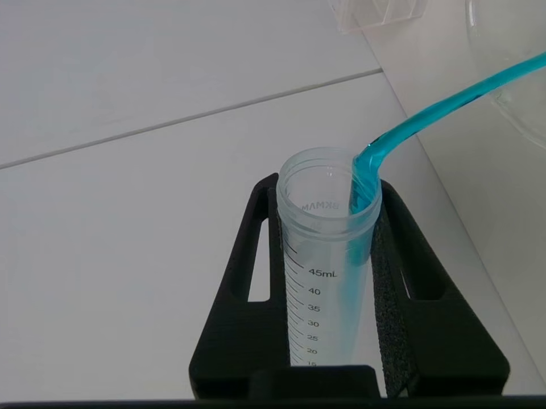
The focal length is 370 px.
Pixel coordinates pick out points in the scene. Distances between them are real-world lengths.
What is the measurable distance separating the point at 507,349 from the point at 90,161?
434 millimetres

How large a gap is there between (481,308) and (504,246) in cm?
5.8

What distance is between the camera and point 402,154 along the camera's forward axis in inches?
14.64

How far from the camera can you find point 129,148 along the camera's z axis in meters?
0.396

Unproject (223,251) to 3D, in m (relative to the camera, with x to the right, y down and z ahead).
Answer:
(-0.046, 0.044, 0.345)

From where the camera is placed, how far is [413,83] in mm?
362

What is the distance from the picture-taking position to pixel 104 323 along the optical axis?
329mm

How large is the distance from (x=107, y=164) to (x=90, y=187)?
29 millimetres

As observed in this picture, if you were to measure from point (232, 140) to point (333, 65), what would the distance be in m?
0.149

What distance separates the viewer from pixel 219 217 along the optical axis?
357 mm

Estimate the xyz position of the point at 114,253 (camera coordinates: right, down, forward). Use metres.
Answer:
(-0.148, 0.045, 0.352)

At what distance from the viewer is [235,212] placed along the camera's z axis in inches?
14.11

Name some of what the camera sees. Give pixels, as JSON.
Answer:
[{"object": "clear graduated test tube", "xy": [327, 250]}]

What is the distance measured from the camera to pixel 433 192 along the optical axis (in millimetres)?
354

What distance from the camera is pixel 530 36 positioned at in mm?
219

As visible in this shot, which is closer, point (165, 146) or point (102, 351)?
point (102, 351)

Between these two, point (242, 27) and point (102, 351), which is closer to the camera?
point (102, 351)

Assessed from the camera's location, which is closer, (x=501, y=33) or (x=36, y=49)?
(x=501, y=33)
